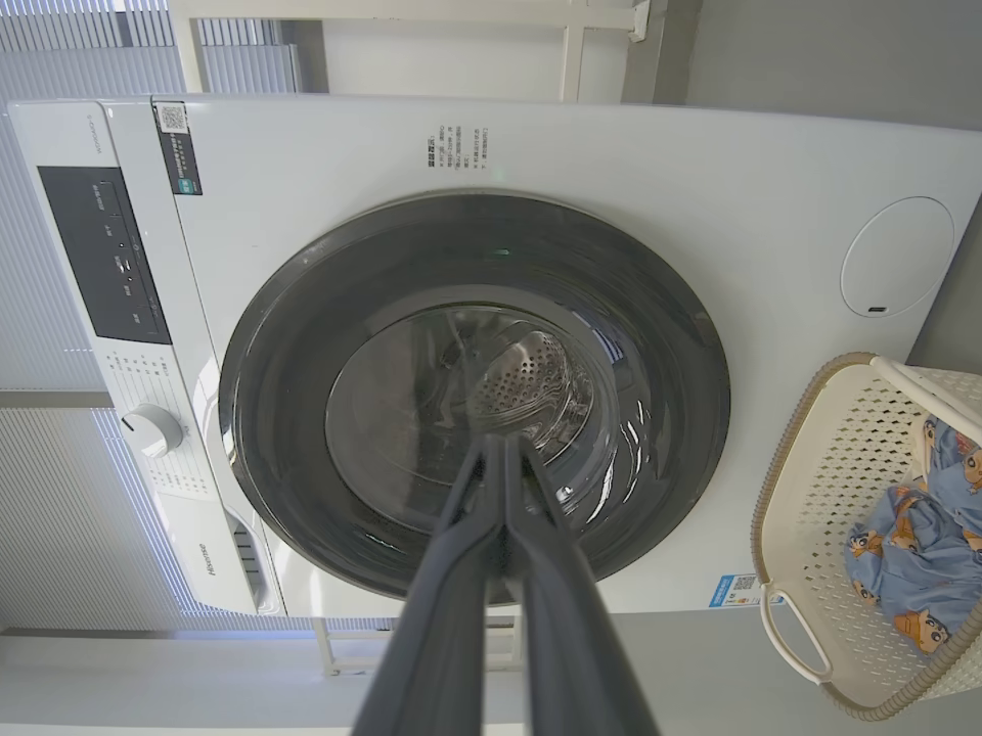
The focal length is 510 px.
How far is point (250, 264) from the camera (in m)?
0.412
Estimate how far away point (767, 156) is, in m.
0.391
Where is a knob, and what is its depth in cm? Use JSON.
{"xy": [150, 429], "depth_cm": 47.5}
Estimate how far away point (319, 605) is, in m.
0.614
